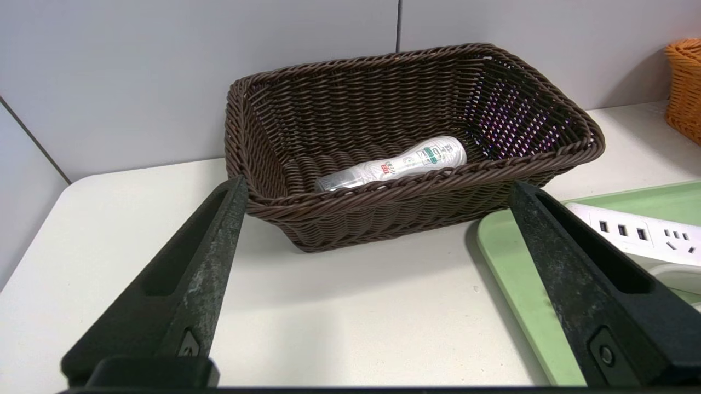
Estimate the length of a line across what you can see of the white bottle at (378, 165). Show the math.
True span ≈ 14.7 cm
Edge pixels: (317, 178), (463, 148)
Apparent span = √((463 - 317)² + (178 - 148)²) = 149 px
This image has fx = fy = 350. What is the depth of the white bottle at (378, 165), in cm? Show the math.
Depth = focal length · true span / apparent span = 350 · 14.7 / 149 = 34.5 cm
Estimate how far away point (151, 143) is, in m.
0.407
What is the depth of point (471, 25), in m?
0.377
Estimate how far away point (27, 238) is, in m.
0.355
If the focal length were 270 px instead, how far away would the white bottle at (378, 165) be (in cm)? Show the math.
Depth = focal length · true span / apparent span = 270 · 14.7 / 149 = 26.6 cm
